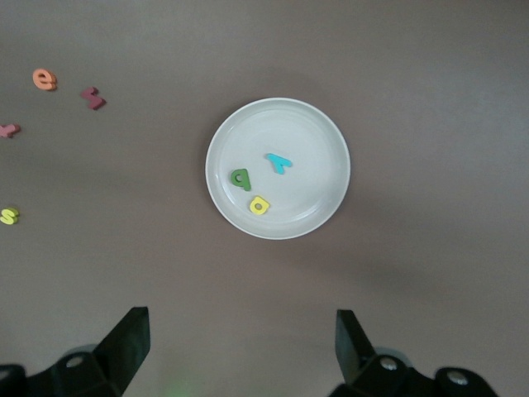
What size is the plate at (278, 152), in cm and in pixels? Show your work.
True size ~ 19.9 cm
Edges: (227, 219), (328, 118)
Size in pixels = sqrt((328 - 227)**2 + (219 - 118)**2) = 143 px
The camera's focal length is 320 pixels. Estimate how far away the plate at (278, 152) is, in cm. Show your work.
Distance from the camera = focal length * true size / size in pixels = 320 * 19.9 / 143 = 44.5 cm
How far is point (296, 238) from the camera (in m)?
0.495
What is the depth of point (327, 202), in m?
0.461
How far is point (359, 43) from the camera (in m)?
0.412
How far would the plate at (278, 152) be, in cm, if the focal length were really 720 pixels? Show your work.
Distance from the camera = focal length * true size / size in pixels = 720 * 19.9 / 143 = 100.2 cm
